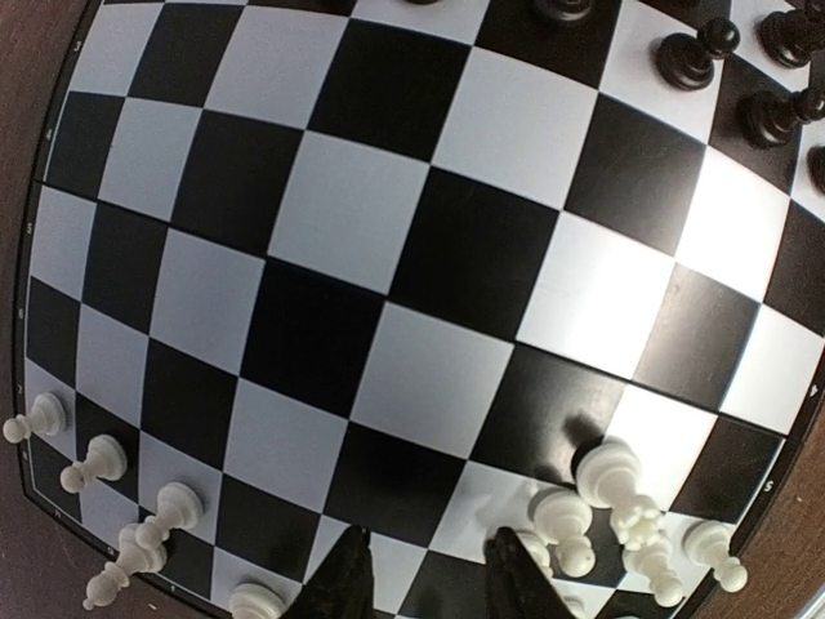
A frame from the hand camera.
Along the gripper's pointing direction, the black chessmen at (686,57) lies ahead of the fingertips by 33 mm.
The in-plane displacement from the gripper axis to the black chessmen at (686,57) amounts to 61 mm to the right and 112 mm up.
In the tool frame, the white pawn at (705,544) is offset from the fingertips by 83 mm to the right, 15 mm down and 1 mm forward.
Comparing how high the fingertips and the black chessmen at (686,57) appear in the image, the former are lower.
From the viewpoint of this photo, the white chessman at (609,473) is 94 mm away.
